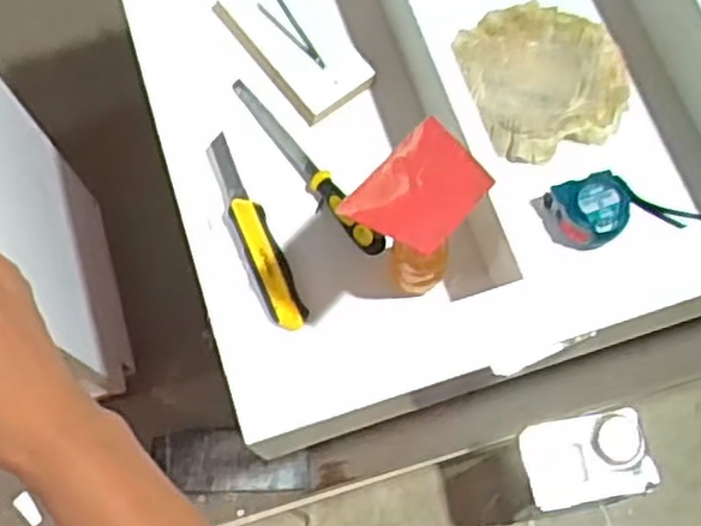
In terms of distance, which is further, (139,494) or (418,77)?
(418,77)

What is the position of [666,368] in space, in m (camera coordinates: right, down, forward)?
(0.479, 0.159, 1.308)

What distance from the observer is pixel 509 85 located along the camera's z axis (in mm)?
922

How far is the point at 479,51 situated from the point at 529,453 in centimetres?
51.6

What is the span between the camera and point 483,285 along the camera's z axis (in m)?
0.834

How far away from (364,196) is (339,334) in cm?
19.3

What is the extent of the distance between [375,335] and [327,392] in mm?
94

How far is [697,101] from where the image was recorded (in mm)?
886

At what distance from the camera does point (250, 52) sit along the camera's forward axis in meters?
0.951

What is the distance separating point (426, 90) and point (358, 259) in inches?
7.17

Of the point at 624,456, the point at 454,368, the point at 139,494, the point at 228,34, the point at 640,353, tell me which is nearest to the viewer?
the point at 139,494

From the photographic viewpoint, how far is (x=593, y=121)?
929 mm

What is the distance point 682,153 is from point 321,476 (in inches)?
26.02

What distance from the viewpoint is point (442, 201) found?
2.202ft

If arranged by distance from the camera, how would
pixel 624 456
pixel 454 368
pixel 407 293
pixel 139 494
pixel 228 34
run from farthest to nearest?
1. pixel 624 456
2. pixel 228 34
3. pixel 407 293
4. pixel 454 368
5. pixel 139 494

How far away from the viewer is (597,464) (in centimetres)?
109.5

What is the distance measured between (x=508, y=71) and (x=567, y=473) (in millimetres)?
511

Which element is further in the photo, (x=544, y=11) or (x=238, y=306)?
(x=544, y=11)

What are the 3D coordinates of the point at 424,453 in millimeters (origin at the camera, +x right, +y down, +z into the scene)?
(105, 271, 1220)

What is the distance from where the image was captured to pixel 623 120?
937mm

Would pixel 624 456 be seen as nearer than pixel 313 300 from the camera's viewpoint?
No

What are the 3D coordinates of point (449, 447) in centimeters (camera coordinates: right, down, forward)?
(14.0, 26.0, 121.0)

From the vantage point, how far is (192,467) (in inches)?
47.50
